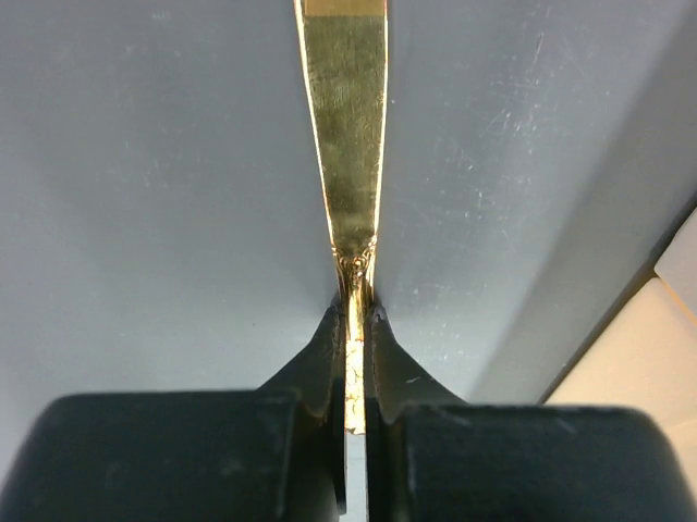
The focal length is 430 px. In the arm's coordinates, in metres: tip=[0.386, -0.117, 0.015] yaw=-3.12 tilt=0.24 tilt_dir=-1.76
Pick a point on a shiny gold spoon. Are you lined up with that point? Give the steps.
Shiny gold spoon: pixel (342, 33)
Going straight down, the gripper lands at: (356, 315)
Error right in the image: about -0.002 m
Error up in the image: about 0.090 m
Image right, in the arm's axes = (cos(yaw), sin(yaw)) = (cos(-3.12), sin(-3.12)) = (-1.000, -0.022)
Image up, in the arm's axes = (-sin(yaw), cos(yaw)) = (0.022, -1.000)
Move = error right * image right + error up * image up = -0.002 * (-1.000, -0.022) + 0.090 * (0.022, -1.000) = (0.004, -0.090) m
Target = tip + move = (0.386, -0.117) + (0.004, -0.090) = (0.390, -0.207) m
Length of the move = sqrt(0.004^2 + (-0.090)^2) = 0.090 m
Lined up (within 0.02 m)? 0.090 >= 0.02, so no
